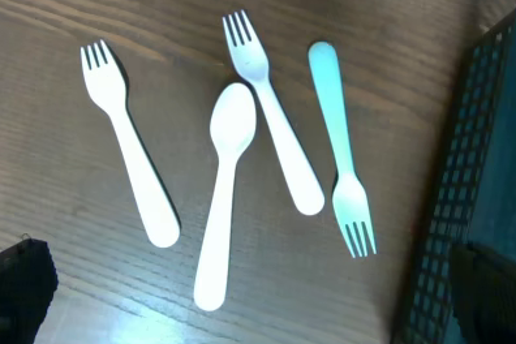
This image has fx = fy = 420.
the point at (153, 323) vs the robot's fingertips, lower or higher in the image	lower
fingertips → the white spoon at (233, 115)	8.6 inches
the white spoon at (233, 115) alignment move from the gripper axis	0.3 inches to the left, 2.6 inches down
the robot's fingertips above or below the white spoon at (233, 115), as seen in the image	below
